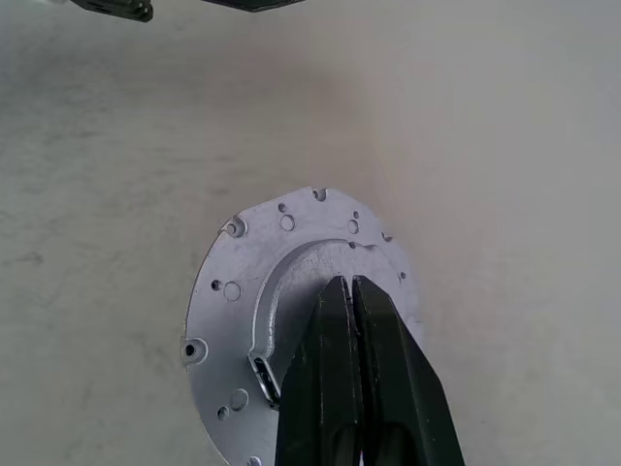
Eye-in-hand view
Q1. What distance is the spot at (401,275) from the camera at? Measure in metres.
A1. 0.129 m

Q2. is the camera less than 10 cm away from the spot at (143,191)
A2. no

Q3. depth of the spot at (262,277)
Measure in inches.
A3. 3.9 in

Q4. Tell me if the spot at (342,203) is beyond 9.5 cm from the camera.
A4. yes

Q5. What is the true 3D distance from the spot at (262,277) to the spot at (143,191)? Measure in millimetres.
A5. 112 mm

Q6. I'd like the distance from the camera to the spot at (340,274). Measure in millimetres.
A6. 111 mm

